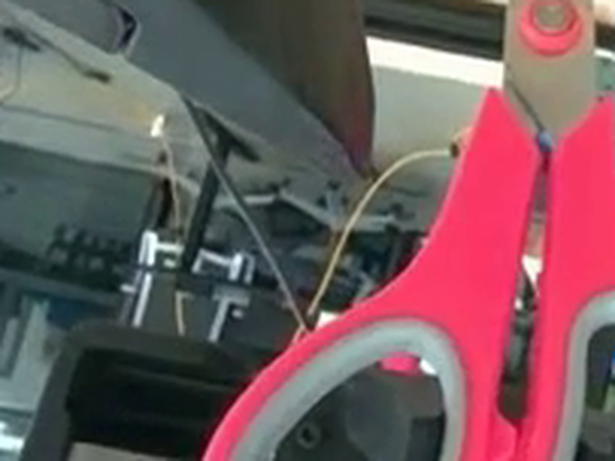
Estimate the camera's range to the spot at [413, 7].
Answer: It's 0.8 m away.
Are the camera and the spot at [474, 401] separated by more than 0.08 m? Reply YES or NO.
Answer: YES
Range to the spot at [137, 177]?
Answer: The camera is 5.7 m from the spot at [137, 177].
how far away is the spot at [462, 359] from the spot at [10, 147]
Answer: Best guess: 5.9 m.
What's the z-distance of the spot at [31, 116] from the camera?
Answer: That's 5.6 m.
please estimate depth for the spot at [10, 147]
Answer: Maybe 5.8 m.
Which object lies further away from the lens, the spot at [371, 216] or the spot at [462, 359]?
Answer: The spot at [371, 216] is farther.
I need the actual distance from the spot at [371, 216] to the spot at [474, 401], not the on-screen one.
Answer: About 5.1 m, straight-line.
